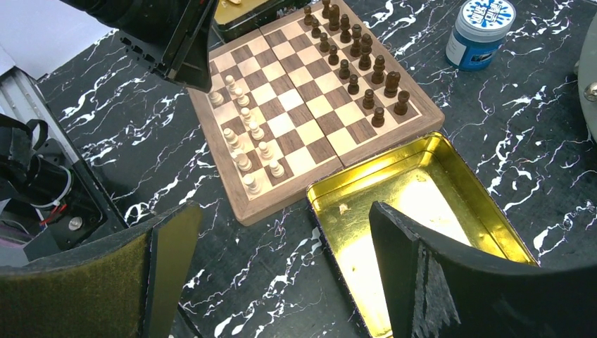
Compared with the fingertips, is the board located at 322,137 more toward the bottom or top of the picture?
The board located at 322,137 is nearer the top of the picture than the fingertips.
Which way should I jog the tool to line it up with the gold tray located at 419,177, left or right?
Relative to my fingers, the gold tray located at 419,177 is on my right.
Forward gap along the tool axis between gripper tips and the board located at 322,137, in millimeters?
Along the gripper's pointing direction, the board located at 322,137 lies ahead of the fingertips by 202 mm.
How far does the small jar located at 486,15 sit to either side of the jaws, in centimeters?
To be in line with the small jar located at 486,15, the fingertips should slide 24.6 cm to the right.
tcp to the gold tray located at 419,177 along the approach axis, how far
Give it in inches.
The axial distance from the jaws to the gold tray located at 419,177 is 5.8 in.
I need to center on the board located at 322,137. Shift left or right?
To center on the board located at 322,137, the arm must translate right.
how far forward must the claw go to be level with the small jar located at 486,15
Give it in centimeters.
To be level with the small jar located at 486,15, the gripper must still advance 30.7 cm.
